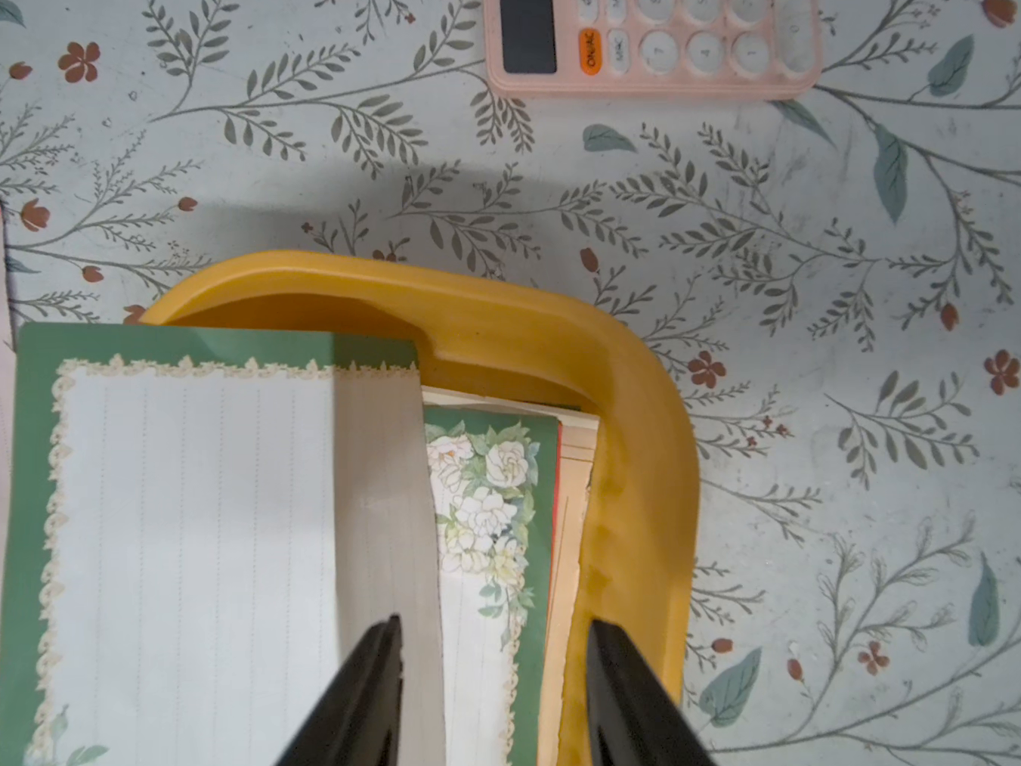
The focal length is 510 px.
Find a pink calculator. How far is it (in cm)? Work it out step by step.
Pixel: (676, 7)
Edge pixels: (485, 8), (817, 8)
Span in the image = 817 − 485 = 332 px
Real span ≈ 13.9 cm
Distance = focal length × real span ÷ span in the image = 510 × 13.9 ÷ 332 = 21.4 cm
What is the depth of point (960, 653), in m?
0.21
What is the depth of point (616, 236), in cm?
21.5
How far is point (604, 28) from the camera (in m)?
0.20
